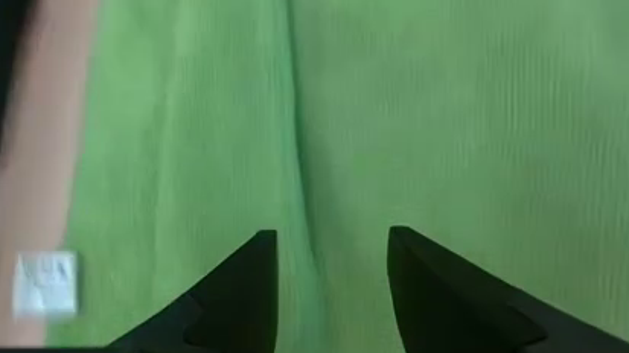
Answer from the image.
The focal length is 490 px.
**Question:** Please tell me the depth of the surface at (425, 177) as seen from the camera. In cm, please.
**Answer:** Approx. 15.0 cm

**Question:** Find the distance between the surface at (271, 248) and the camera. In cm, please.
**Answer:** Approx. 9.2 cm

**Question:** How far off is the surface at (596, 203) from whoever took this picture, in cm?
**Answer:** Approx. 13.7 cm

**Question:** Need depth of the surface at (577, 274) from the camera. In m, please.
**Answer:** Approx. 0.136 m

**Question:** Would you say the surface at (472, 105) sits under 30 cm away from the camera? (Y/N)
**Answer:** Y

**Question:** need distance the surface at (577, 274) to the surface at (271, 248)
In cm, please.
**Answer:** Approx. 9.0 cm

